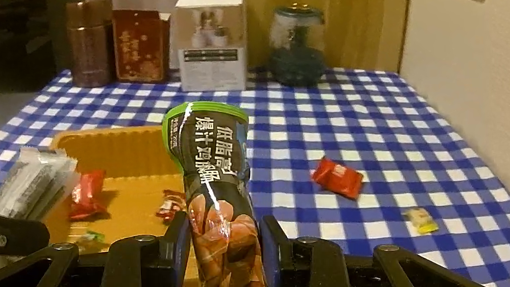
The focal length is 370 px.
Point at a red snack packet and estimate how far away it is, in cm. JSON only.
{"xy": [338, 176], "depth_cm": 46.1}
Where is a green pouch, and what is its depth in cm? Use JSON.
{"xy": [221, 203], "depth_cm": 13.7}
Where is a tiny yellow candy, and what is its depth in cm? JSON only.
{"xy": [421, 220], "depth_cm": 39.2}
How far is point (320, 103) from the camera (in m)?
0.714
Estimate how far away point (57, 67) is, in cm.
98.2
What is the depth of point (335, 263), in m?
0.080
